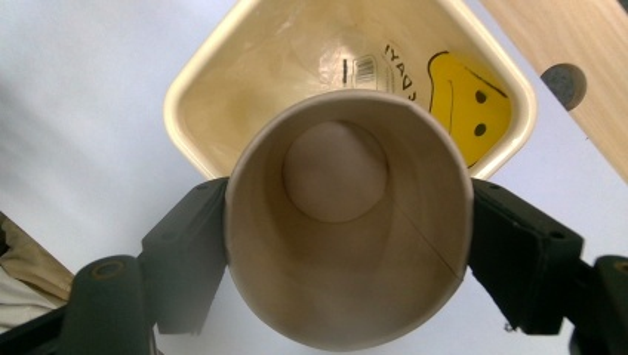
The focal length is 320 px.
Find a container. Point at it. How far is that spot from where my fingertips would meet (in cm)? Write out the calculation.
Where the fingertips would meet: pixel (338, 196), depth ≈ 11.2 cm
Container: pixel (402, 31), depth ≈ 22.1 cm
Ahead = object depth - fingertip depth = 22.1 - 11.2 = 10.9 cm
Right of the fingertips ≈ 5.2 cm
Down from the fingertips ≈ -10.7 cm
Straight-line distance = √(ahead² + right² + down²) = √(10.9² + 5.2² + (-10.7)²) = 16.1 cm
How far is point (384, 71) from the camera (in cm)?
29.0
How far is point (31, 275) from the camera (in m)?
0.443
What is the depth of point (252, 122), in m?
0.297
